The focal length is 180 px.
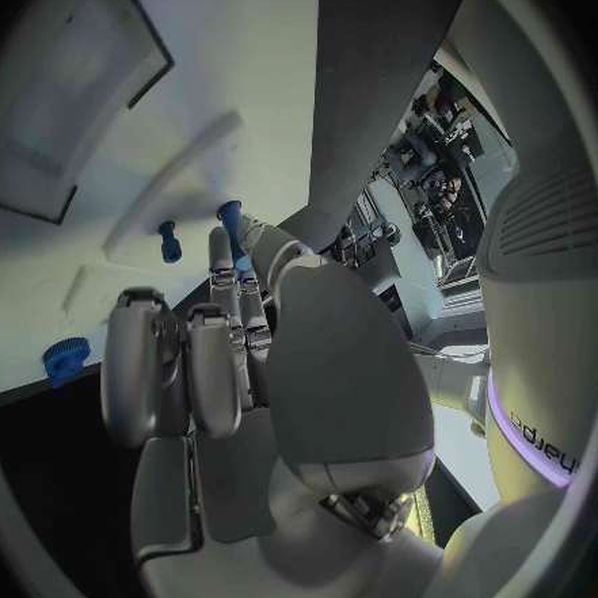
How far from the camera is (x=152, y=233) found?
0.094 metres

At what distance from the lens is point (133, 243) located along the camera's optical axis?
3.42 inches

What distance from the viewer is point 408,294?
306.3cm

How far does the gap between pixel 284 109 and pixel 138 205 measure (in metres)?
0.098

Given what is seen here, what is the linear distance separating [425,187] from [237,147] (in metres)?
3.066

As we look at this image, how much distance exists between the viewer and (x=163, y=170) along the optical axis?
7.0cm

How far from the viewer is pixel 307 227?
0.336m

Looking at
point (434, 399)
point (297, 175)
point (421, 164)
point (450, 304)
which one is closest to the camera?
point (297, 175)

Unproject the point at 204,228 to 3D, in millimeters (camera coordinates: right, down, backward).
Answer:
(-77, -47, -132)

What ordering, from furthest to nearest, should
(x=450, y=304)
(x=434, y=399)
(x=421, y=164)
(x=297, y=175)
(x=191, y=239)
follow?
1. (x=450, y=304)
2. (x=421, y=164)
3. (x=434, y=399)
4. (x=297, y=175)
5. (x=191, y=239)

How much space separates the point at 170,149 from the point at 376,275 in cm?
156.5

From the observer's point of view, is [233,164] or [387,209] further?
[387,209]

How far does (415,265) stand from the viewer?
2.954m

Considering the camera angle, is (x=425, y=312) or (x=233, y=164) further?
(x=425, y=312)

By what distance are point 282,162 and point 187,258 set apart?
0.112 meters

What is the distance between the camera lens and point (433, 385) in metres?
0.342

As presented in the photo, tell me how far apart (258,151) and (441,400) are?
0.492 m

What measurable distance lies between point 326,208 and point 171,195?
269 millimetres

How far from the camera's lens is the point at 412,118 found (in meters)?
1.561

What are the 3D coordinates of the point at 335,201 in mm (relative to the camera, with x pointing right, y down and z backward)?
(67, -139, -306)

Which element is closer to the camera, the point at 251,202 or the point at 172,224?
the point at 172,224

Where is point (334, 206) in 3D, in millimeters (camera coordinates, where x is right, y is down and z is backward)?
(69, -141, -329)

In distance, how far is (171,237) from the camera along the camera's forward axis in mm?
97
